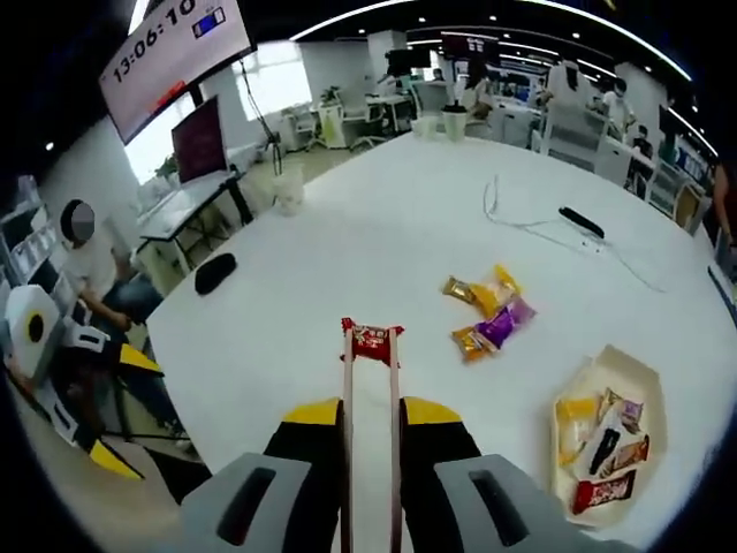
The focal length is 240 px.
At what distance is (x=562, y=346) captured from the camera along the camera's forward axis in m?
0.221

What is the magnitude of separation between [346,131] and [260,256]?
3.469 metres

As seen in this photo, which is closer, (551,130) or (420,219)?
(420,219)

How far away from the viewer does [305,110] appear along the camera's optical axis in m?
3.207

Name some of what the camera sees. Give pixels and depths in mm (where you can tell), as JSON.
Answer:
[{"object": "white worktop", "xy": [347, 265], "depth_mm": 369}, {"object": "pale tray", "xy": [601, 432]}]

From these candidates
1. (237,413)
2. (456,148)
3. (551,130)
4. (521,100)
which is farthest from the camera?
(521,100)

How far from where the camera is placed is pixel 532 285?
28.9cm

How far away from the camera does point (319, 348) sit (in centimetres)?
27.9

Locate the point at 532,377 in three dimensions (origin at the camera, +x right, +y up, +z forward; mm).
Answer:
(174, -100, 208)

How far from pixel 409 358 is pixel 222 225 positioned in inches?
98.07

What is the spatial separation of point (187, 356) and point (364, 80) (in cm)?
661.2

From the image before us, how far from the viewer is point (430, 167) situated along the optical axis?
1.936ft

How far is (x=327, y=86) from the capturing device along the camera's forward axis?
3.997 metres

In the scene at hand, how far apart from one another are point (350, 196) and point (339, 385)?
421 millimetres

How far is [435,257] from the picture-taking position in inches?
13.91

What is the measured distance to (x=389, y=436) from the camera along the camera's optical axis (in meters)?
0.200

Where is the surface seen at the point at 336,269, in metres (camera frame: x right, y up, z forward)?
(-0.053, 0.024, 0.368)

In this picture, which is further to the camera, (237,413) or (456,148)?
(456,148)
